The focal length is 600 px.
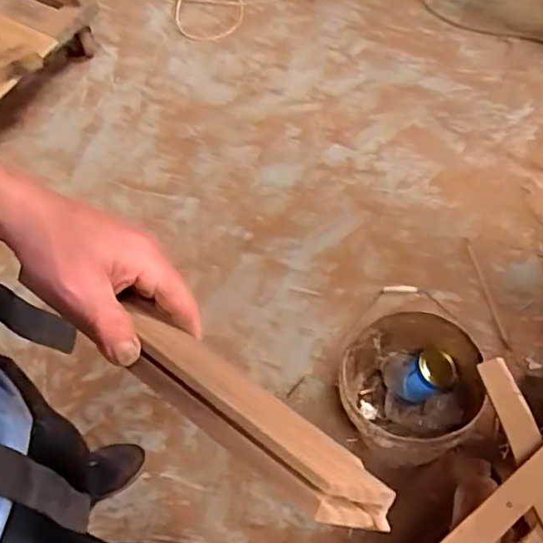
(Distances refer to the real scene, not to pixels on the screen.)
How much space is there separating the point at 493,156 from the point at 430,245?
348mm

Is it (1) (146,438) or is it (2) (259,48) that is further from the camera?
(2) (259,48)

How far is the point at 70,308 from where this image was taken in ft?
1.23

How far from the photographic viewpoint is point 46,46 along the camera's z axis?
4.978ft

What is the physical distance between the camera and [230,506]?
1.20 metres

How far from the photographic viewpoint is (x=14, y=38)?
151.5 centimetres

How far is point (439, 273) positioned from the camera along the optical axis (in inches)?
53.40

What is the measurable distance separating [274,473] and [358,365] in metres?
0.86

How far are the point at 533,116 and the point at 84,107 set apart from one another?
120.1 centimetres

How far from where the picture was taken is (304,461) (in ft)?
1.08

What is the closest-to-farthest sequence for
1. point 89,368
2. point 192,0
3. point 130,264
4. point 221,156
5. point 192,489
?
point 130,264
point 192,489
point 89,368
point 221,156
point 192,0

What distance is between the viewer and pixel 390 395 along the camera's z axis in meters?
1.24

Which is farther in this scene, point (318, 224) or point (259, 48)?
point (259, 48)

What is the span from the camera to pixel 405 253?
1403 millimetres

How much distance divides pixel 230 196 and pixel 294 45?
1.904 ft

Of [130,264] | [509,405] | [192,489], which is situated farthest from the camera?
[192,489]

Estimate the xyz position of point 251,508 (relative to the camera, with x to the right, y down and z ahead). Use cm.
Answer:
(-3.8, 47.7, 119.4)

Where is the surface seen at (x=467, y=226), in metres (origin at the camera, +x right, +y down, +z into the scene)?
(0.480, -0.108, 1.418)

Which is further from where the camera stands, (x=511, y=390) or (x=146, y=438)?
(x=146, y=438)

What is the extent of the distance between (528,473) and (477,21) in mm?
1602

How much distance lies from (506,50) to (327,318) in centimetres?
96.6

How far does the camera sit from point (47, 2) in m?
1.66

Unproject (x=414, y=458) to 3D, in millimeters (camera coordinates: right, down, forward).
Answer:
(288, 376, 1165)
